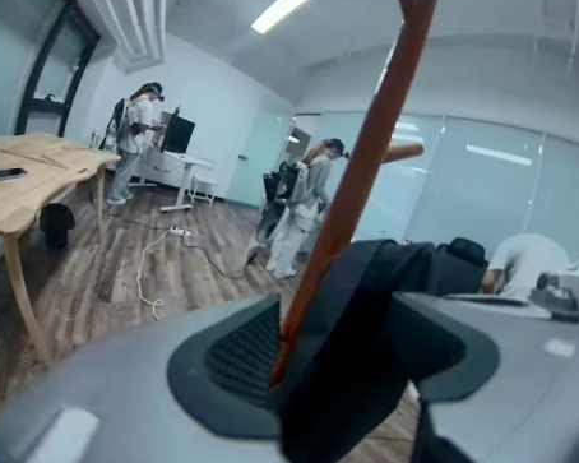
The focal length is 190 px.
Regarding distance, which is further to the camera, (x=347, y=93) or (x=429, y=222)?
(x=347, y=93)

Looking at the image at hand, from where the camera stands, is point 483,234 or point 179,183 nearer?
point 483,234

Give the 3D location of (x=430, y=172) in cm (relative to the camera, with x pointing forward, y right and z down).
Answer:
(177.8, 162.2, -66.0)

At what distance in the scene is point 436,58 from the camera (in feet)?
5.155

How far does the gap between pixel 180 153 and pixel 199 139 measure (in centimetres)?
91.0

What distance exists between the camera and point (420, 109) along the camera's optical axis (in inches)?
73.32

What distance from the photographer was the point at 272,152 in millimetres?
4210

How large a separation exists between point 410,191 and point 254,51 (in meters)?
4.039

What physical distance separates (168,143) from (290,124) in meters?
2.731

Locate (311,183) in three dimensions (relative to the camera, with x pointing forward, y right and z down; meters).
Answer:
(1.804, 0.207, -0.467)

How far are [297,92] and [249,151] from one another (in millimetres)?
1830

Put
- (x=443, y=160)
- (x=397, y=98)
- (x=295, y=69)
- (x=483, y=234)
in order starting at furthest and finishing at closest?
1. (x=295, y=69)
2. (x=443, y=160)
3. (x=483, y=234)
4. (x=397, y=98)

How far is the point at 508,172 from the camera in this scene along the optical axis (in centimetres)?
110.2

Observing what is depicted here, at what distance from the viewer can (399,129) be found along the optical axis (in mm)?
2096

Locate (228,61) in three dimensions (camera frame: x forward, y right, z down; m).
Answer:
(2.910, -1.348, -3.183)

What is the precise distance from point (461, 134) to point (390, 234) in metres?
1.501

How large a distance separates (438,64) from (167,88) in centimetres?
444.3

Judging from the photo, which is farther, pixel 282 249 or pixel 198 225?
pixel 198 225

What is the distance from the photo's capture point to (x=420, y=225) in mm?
1860

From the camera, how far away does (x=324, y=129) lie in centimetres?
325.5

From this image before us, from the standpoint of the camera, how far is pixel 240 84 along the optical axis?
10.605 ft

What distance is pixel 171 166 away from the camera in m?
3.320

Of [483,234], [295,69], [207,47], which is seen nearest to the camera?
[483,234]
